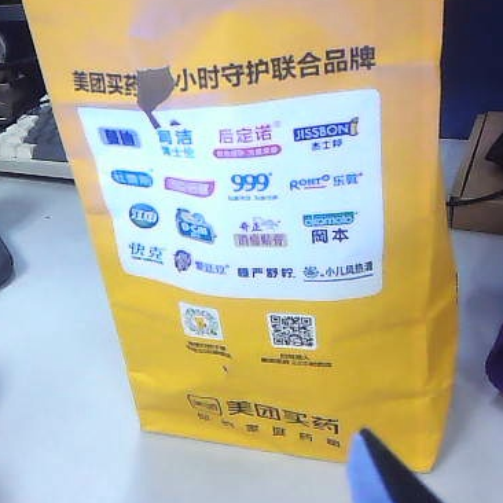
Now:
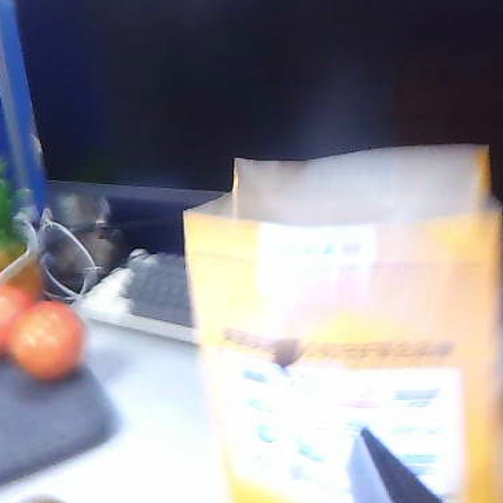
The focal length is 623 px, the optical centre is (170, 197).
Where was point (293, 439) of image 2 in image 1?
[175, 216]
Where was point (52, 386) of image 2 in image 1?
out of view
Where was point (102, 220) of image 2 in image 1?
out of view
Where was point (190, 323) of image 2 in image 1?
hidden
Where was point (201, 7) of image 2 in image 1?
out of view
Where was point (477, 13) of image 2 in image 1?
out of view
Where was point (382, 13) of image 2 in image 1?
out of view
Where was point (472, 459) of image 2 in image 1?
[399, 211]
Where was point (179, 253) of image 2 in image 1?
hidden
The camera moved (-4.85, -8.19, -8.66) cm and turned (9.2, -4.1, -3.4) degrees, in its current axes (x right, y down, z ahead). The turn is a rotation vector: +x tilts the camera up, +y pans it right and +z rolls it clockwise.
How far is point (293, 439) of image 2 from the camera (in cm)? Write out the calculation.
Same point in image 1: (175, 216)
Lens distortion: small
Without the rotation = (175, 216) rotated by (-9.2, 4.1, 3.4) degrees = (216, 319)
Disparity in y = 319 - 439 = -120 px
Pixels from centre = 319 - 197 = 122 px
Depth = (focal length * move down - pixels from centre * move ahead) / disparity = (623 * (-8.19) - 122 * (-8.66)) / (-120) = (-5102.37 - (-1056.52)) / (-120) = -4045.85 / (-120) = 33.7 cm
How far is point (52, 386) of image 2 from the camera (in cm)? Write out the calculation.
Same point in image 1: out of view, so can't triangulate
Depth by eye: about 65.2 cm
